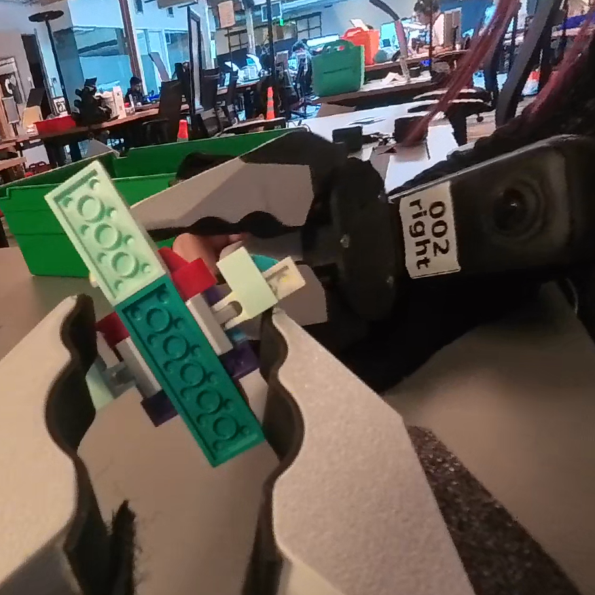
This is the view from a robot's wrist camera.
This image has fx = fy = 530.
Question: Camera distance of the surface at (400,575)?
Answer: 6.9 centimetres from the camera.

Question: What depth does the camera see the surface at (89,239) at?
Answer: I'd say 12.5 centimetres.

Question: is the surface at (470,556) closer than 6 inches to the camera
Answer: Yes

